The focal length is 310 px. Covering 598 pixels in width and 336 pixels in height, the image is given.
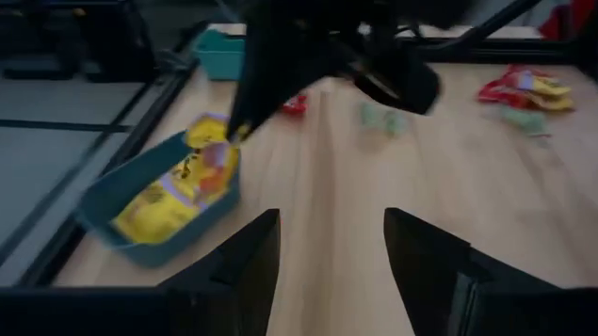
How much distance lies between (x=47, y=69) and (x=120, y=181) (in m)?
2.598

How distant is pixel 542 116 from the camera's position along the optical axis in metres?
0.447

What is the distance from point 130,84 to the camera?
2199 mm

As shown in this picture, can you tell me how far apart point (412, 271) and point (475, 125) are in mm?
446

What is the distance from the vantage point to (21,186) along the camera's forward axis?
1.527 m

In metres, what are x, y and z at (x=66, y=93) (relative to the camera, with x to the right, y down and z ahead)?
(-1.628, -0.521, 2.123)

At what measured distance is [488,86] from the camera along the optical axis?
0.505 meters

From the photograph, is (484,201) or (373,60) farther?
(484,201)

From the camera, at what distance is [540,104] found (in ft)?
1.518

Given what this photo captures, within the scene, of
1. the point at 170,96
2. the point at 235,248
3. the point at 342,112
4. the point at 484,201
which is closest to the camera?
the point at 235,248

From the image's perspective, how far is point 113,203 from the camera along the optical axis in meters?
0.331

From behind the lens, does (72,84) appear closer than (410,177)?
No

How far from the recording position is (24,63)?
2213 mm

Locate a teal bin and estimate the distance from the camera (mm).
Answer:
(123, 186), 336 mm

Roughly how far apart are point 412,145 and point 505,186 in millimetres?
122

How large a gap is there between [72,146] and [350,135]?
1.888 metres

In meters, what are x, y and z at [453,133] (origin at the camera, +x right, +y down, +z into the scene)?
(0.225, -0.051, 0.441)

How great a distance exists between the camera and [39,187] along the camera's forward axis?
1519 mm
